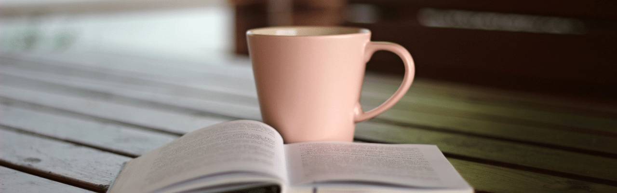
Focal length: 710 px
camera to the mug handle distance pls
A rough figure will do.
about 55 cm
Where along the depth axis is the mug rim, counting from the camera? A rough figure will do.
about 58 cm
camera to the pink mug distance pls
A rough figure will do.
about 52 cm
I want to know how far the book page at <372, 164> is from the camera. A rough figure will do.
about 47 cm
